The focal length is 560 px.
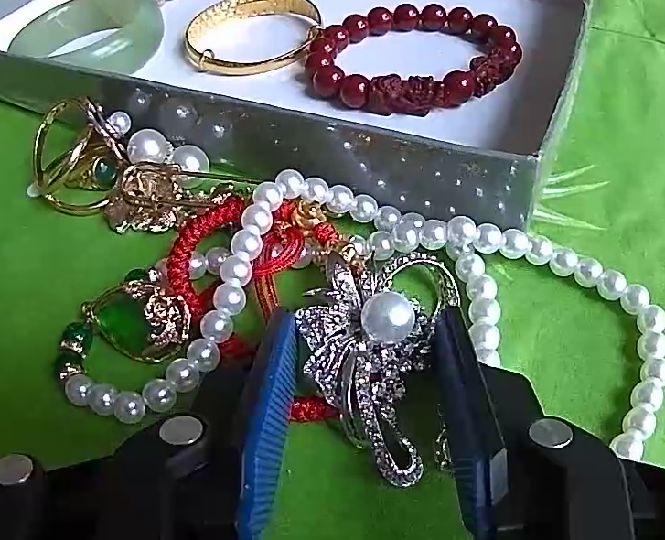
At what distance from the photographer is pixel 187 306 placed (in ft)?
0.45

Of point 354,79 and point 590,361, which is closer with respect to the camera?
point 590,361

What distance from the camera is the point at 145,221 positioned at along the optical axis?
0.538 ft

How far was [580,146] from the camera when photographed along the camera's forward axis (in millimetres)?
175

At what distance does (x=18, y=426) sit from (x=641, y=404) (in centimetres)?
14.9

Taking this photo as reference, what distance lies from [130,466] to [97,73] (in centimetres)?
14.6

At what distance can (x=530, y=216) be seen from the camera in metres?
0.14

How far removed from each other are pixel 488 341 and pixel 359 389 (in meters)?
0.03

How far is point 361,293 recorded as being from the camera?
0.421 feet

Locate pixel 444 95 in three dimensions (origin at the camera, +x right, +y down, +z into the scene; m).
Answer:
(0.038, -0.059, 0.182)

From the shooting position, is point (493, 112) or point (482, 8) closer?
point (493, 112)

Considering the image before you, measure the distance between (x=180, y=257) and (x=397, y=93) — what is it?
91 mm

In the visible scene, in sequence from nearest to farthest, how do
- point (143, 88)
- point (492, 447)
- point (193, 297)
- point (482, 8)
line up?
point (492, 447)
point (193, 297)
point (143, 88)
point (482, 8)

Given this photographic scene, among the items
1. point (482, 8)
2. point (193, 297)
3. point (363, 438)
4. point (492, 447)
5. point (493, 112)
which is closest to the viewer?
point (492, 447)

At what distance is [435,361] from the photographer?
0.11 metres

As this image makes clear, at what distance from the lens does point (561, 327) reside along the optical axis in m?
0.13

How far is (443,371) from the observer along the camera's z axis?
3.96 inches

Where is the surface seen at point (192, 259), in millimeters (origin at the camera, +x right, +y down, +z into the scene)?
(-37, -2, 147)

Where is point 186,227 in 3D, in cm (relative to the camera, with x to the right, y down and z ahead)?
(-4.0, -1.1, 15.0)

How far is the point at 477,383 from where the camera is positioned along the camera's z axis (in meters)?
0.09

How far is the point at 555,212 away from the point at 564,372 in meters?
0.05

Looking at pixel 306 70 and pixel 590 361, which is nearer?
pixel 590 361

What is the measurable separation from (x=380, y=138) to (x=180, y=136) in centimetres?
7.2
